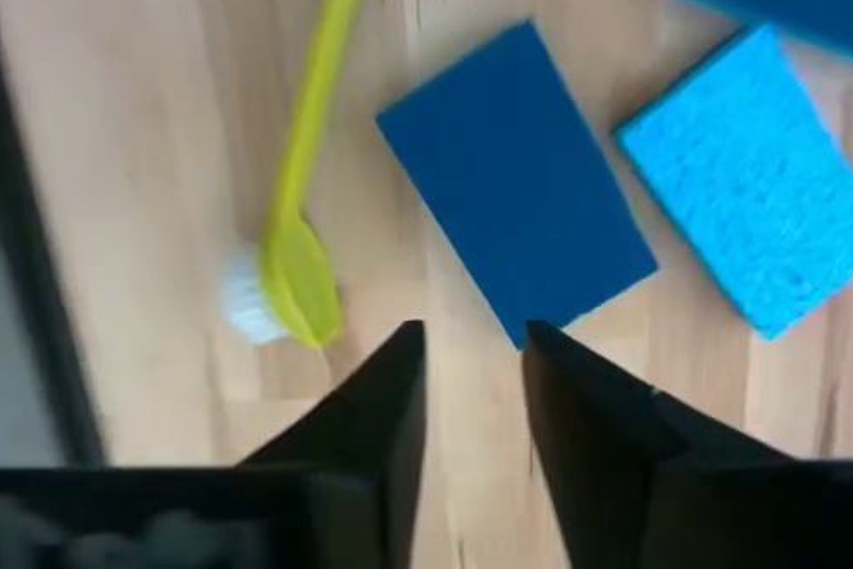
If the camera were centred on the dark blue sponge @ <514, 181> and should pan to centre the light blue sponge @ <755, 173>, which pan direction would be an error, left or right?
left

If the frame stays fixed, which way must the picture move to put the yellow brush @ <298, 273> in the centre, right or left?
right

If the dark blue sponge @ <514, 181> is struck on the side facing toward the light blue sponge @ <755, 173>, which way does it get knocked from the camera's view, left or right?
left

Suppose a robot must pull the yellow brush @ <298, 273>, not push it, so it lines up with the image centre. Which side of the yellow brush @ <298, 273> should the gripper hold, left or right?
right

